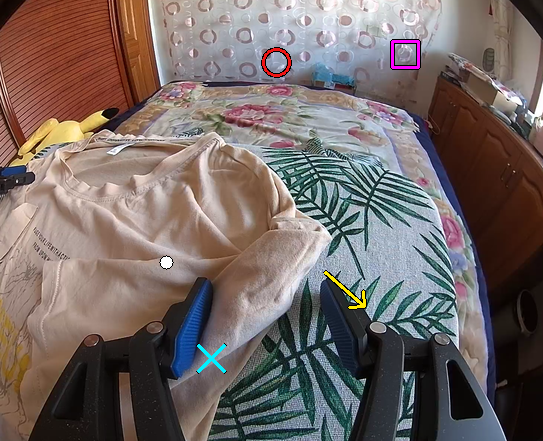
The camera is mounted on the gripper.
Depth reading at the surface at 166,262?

About 12.5 cm.

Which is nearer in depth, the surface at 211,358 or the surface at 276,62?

Looks like the surface at 211,358.

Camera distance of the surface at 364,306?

I'd estimate 11.3 cm.

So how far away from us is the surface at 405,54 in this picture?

Close to 113.8 cm.

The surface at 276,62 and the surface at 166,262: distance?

Approximately 184.5 cm.

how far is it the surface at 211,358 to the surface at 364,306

Around 8.3 cm, point to point.

